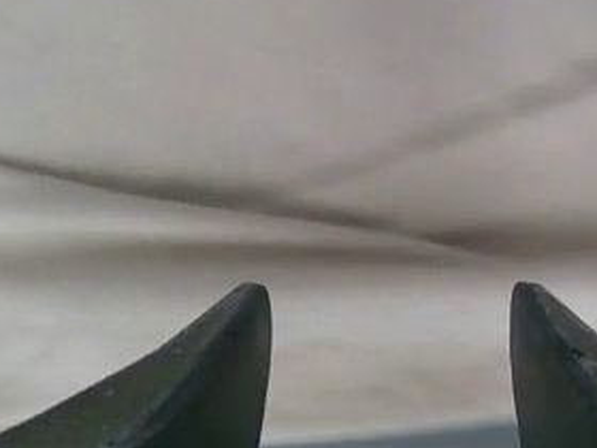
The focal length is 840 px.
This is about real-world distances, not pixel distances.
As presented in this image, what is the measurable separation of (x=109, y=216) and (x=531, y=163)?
0.14 meters

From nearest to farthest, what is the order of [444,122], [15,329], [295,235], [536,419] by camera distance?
1. [536,419]
2. [444,122]
3. [295,235]
4. [15,329]

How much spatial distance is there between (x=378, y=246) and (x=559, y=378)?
155 millimetres

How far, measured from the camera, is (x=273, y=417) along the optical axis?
29.3 centimetres

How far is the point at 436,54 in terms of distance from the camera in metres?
0.23

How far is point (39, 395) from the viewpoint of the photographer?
31.7 centimetres

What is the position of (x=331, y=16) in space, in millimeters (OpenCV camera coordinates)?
(10, -59, 235)

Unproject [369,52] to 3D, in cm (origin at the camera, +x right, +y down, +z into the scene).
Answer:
(2.1, -4.9, 23.5)

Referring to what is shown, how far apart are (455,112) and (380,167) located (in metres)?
0.03

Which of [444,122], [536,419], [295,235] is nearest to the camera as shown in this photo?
[536,419]

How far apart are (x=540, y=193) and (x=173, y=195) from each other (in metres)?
0.11

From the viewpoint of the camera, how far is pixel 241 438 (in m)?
0.12

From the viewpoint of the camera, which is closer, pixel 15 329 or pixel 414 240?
pixel 414 240

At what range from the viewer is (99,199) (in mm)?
277

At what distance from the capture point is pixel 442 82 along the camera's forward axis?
0.23 m

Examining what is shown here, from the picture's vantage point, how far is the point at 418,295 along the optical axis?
25.6 centimetres

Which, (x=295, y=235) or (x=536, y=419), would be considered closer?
(x=536, y=419)

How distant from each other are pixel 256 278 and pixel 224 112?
2.11 inches

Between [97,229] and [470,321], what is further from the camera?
[97,229]

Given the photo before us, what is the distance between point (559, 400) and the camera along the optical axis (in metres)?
0.10

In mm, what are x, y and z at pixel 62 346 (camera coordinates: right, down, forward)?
(-80, 42, 305)

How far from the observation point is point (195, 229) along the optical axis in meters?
0.27

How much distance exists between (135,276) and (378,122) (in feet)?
0.32
